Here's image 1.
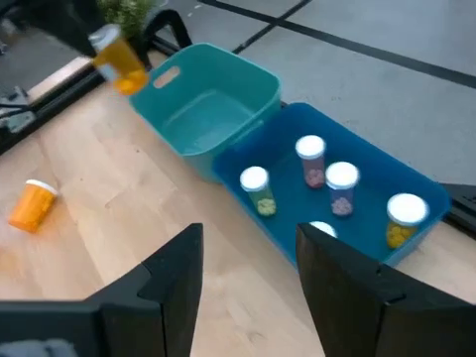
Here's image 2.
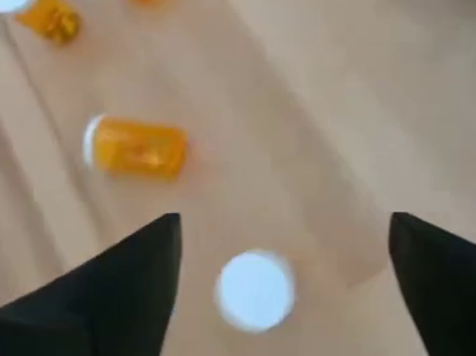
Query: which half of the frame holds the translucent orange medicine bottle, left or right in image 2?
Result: Left
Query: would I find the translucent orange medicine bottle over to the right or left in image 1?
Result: Left
